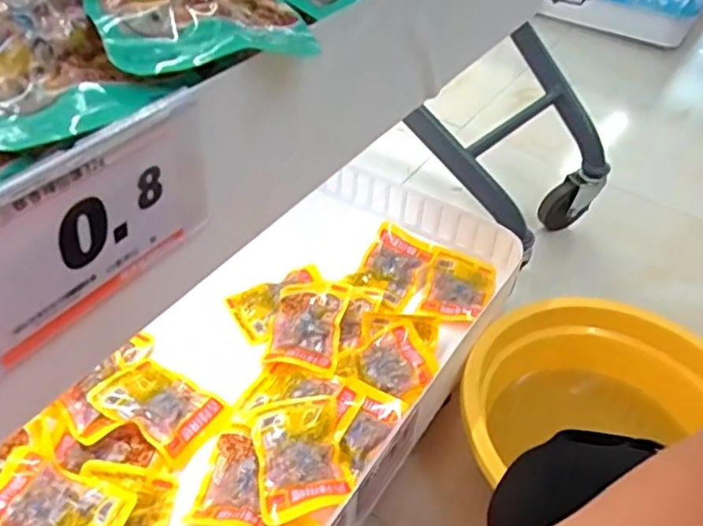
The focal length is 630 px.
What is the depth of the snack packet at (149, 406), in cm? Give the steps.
Edge pixels: (102, 383), (195, 451)
Physical size ≈ 11.4 cm
Apparent size = √((195 − 102)² + (451 − 383)²) = 115 px
Distance from the camera = focal length × physical size / apparent size = 630 × 11.4 / 115 = 62.5 cm
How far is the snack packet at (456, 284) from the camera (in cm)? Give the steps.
Edge pixels: (467, 255), (446, 321)
Physical size ≈ 8.6 cm
Apparent size = √((467 − 446)² + (321 − 255)²) = 69 px
Distance from the camera = focal length × physical size / apparent size = 630 × 8.6 / 69 = 78.5 cm
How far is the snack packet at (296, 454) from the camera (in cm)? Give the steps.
Edge pixels: (287, 403), (311, 512)
Physical size ≈ 10.4 cm
Apparent size = √((311 − 287)² + (512 − 403)²) = 112 px
Distance from the camera = focal length × physical size / apparent size = 630 × 10.4 / 112 = 58.5 cm
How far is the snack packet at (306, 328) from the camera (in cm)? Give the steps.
Edge pixels: (326, 282), (308, 369)
Physical size ≈ 10.0 cm
Apparent size = √((326 − 308)² + (369 − 282)²) = 89 px
Distance from the camera = focal length × physical size / apparent size = 630 × 10.0 / 89 = 70.8 cm
